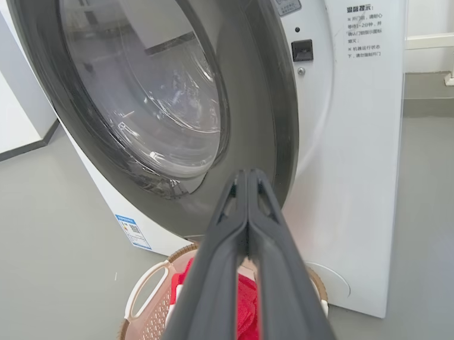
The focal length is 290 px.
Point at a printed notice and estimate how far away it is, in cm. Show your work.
Position in the image: (363, 16)
Endpoints: (362, 57), (365, 4)
Size in pixels = √((365 - 362)² + (57 - 4)²) = 53 px
Real size ≈ 4.5 cm
Distance = focal length × real size / size in pixels = 290 × 4.5 / 53 = 24.6 cm
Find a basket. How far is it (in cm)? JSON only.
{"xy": [141, 329], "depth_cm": 43.7}
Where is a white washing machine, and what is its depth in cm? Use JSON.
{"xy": [165, 40], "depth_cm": 40.4}
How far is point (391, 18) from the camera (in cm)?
24.4
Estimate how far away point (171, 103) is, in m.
0.468
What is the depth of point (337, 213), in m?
0.374
